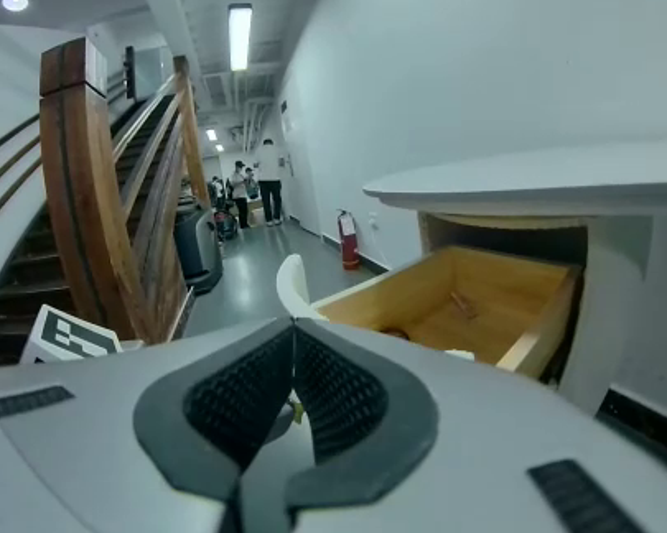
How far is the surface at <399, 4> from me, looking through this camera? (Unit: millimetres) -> 716
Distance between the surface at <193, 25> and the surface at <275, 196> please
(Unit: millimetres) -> 2909
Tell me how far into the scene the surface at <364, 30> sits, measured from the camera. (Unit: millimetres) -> 1001
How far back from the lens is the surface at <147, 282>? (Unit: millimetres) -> 1061
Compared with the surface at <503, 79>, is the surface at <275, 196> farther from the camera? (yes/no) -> yes
